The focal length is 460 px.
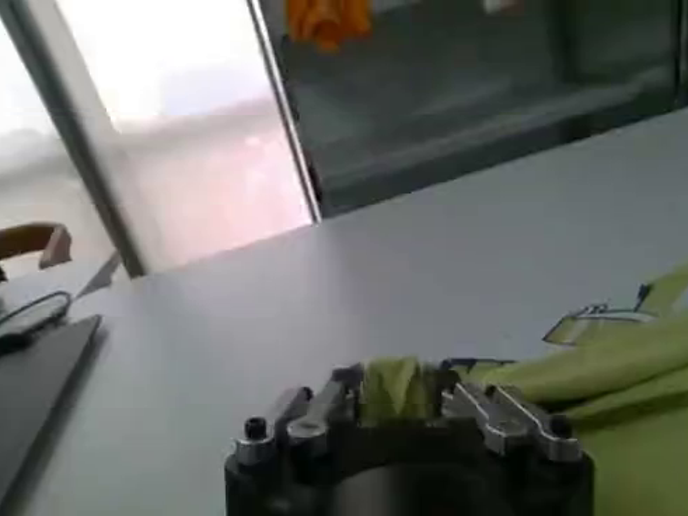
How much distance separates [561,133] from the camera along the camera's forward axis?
1569 mm

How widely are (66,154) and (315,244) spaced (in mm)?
1445

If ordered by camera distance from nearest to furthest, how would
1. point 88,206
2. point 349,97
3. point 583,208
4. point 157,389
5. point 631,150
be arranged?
point 157,389 < point 583,208 < point 631,150 < point 349,97 < point 88,206

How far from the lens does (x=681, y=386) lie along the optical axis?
213mm

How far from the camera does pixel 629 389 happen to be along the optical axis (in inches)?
8.79

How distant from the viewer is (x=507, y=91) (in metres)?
1.51

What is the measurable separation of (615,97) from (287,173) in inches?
41.77

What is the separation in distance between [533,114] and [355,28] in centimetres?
50.8

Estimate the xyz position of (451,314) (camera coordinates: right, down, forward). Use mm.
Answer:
(79, 41, 334)

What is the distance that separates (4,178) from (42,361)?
1.53 m

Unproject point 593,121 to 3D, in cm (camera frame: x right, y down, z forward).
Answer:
(81.6, -44.7, 147.1)

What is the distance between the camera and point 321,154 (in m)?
1.36

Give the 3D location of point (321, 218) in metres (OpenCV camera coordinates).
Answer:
(-0.050, -0.092, 1.073)

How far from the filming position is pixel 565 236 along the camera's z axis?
1.306 feet

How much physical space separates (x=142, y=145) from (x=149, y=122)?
0.08 metres

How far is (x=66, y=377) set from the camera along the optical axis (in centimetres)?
38.0

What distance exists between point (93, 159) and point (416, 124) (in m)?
1.11

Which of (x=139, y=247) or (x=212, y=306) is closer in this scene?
(x=212, y=306)

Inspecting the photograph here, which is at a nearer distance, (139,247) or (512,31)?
(512,31)

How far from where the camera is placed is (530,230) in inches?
16.78

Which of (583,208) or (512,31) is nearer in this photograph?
(583,208)

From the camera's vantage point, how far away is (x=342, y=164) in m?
1.20

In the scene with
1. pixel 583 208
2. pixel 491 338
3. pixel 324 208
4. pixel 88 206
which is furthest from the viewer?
pixel 88 206
